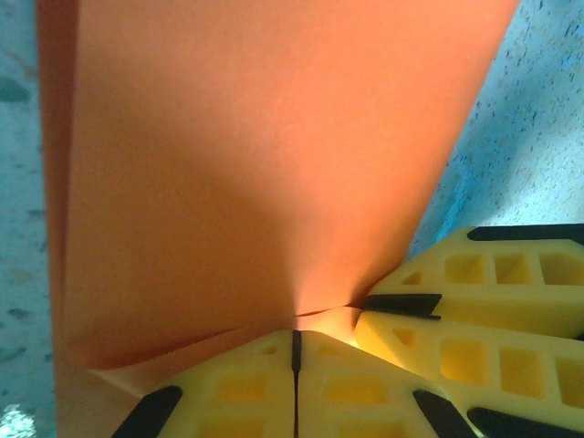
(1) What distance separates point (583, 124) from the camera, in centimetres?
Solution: 20cm
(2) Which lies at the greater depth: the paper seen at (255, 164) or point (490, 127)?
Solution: point (490, 127)
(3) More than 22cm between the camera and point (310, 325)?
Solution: no
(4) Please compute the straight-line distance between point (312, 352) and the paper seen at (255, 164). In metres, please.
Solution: 0.04m
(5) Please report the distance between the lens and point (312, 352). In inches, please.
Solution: 3in
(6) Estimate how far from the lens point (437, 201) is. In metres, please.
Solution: 0.12m
